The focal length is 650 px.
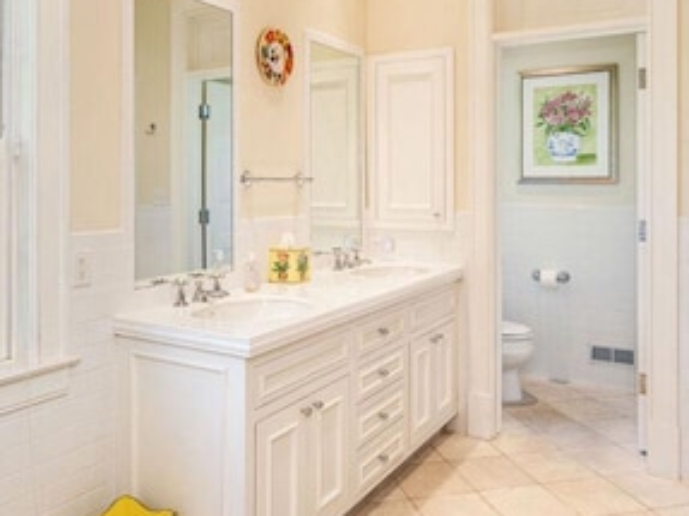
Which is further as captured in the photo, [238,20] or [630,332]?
[630,332]

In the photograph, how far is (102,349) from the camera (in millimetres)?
2034

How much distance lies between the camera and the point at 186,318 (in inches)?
84.0

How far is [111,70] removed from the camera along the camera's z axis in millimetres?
1992

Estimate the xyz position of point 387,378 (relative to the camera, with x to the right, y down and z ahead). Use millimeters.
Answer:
(167, 461, 2635)

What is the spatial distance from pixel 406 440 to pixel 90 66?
193cm

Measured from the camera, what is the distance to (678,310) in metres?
2.91

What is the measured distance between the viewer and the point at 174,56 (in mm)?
2257

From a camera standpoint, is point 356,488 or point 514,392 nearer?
point 356,488

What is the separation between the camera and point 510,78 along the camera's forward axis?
4221 millimetres

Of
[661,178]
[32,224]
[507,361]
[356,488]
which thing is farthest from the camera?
[507,361]

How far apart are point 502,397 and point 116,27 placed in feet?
9.38

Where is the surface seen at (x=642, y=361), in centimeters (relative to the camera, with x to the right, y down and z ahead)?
(141, 47, 319)

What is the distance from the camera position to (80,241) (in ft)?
6.36

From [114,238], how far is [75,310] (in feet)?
0.82

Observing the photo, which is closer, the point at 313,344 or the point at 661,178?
the point at 313,344

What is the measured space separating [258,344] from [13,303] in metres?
0.71

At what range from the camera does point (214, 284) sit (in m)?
2.44

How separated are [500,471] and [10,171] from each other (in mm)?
2389

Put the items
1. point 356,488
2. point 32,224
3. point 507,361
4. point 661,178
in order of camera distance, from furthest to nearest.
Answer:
point 507,361
point 661,178
point 356,488
point 32,224

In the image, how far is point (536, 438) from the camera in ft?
11.3

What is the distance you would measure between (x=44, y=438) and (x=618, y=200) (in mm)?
3420

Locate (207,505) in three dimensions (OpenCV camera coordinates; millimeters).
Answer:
(-402, 708, 1964)
